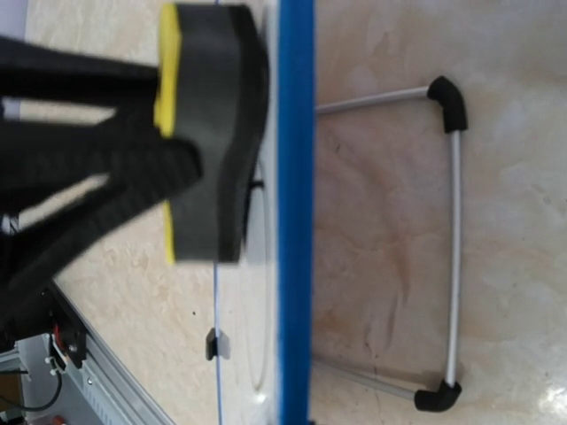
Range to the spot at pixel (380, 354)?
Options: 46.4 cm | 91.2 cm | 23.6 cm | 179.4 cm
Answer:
23.6 cm
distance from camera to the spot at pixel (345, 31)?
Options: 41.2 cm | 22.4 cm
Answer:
22.4 cm
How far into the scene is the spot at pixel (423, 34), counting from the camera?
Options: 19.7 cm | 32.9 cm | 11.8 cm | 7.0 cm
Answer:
19.7 cm
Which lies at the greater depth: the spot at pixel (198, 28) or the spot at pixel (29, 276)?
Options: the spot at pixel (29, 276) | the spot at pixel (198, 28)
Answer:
the spot at pixel (29, 276)
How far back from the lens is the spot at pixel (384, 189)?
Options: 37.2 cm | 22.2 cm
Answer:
22.2 cm
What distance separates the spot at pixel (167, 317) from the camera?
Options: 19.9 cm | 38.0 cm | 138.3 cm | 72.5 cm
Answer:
38.0 cm
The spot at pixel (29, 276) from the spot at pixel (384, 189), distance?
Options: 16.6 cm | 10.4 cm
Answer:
16.6 cm
